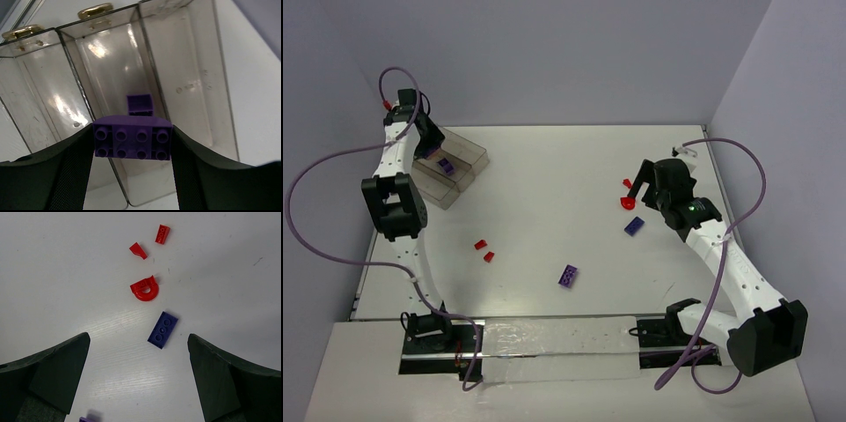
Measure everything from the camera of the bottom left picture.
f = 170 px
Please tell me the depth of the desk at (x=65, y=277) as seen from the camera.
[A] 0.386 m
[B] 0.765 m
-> [A]
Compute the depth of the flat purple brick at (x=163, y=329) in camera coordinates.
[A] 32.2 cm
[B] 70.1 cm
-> [A]
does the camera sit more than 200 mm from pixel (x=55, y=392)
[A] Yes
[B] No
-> [B]
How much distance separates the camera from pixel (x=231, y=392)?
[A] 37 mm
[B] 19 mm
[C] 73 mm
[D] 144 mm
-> [C]
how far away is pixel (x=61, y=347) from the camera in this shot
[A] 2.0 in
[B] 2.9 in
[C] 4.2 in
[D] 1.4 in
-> [C]
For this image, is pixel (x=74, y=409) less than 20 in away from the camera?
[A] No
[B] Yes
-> [B]
